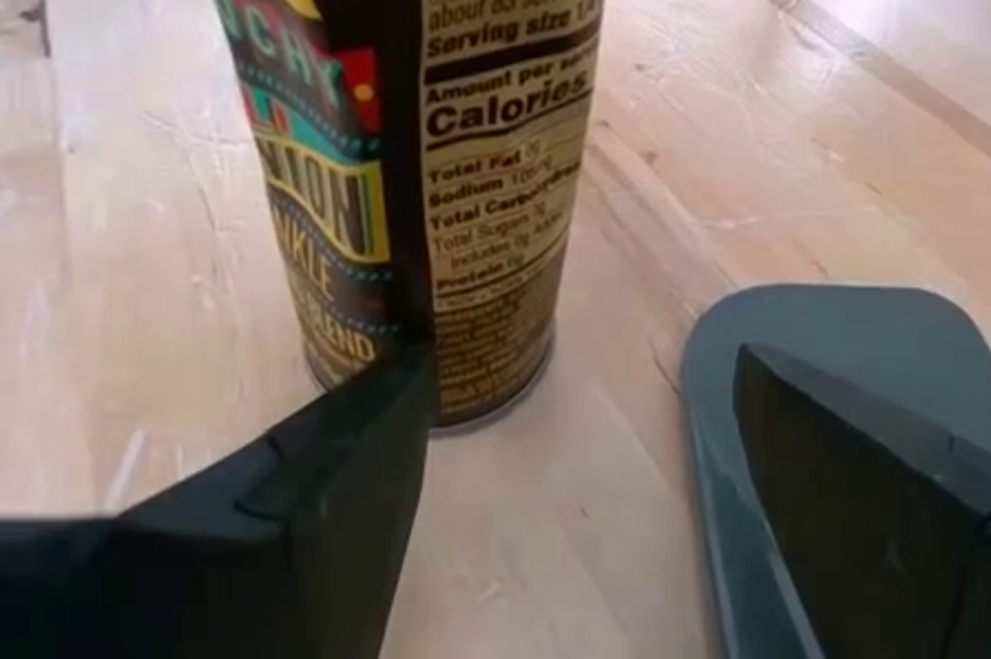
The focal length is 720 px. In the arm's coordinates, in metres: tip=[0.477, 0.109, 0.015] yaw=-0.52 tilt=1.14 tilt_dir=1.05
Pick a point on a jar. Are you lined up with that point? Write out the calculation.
Jar: at (405, 131)
Going straight down, the gripper lands at: (586, 462)
Offset right in the image ≈ -0.023 m
Offset up in the image ≈ 0.003 m
Image right, in the arm's axes = (cos(yaw), sin(yaw)) = (cos(-0.52), sin(-0.52)) = (0.868, -0.497)
Image up, in the arm's axes = (-sin(yaw), cos(yaw)) = (0.497, 0.868)
Move = offset right · image right + offset up · image up = -0.023 · (0.868, -0.497) + 0.003 · (0.497, 0.868) = (-0.018, 0.014) m
Goal = tip + move = (0.477, 0.109) + (-0.018, 0.014) = (0.459, 0.123) m
Distance to move = √((-0.018)² + 0.014²) = 0.023 m
Lined up (within 0.02 m)? 0.023 ≥ 0.02, so no
